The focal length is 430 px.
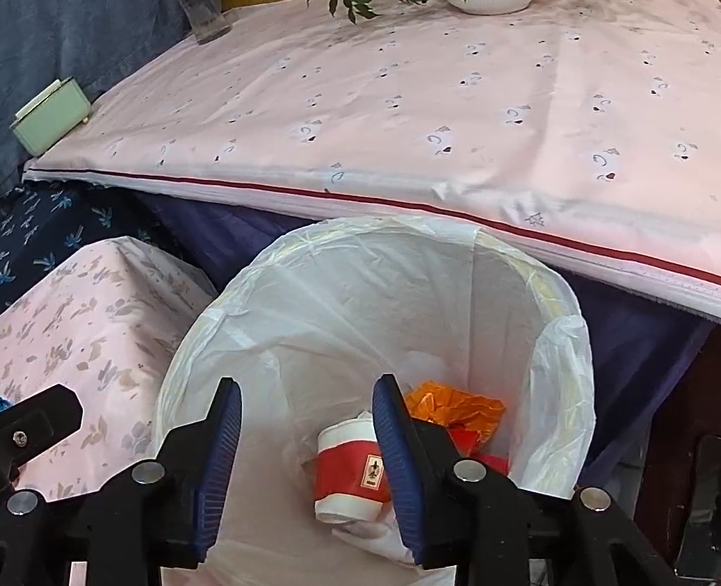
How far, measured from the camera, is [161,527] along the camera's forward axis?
0.212 ft

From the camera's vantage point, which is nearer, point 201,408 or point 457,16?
point 201,408

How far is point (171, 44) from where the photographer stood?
3.357ft

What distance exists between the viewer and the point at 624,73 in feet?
1.034

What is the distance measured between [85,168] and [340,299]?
0.511m

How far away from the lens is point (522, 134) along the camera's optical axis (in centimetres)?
28.7

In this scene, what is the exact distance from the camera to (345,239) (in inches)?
12.12

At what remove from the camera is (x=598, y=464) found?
589mm

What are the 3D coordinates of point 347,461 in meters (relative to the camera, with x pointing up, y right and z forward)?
(-0.140, -0.008, 0.339)

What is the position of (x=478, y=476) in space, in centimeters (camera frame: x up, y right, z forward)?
(-3.6, 2.4, 7.9)

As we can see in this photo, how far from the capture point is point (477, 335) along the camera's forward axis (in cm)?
32.1

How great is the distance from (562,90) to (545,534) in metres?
0.360

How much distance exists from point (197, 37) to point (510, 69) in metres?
0.903

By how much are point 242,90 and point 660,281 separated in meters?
0.527

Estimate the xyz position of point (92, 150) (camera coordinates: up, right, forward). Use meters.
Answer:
(0.228, -0.419, 0.560)

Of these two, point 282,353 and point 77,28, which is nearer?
point 282,353

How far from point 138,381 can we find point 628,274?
0.337 metres

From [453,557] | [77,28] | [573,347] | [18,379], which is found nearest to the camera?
[453,557]

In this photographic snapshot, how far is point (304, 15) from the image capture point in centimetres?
74.7

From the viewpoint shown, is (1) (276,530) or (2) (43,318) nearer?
(1) (276,530)

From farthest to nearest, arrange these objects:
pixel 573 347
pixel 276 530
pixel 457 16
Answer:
pixel 457 16
pixel 276 530
pixel 573 347

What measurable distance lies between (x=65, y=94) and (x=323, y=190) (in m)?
0.819

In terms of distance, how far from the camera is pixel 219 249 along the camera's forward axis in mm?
827
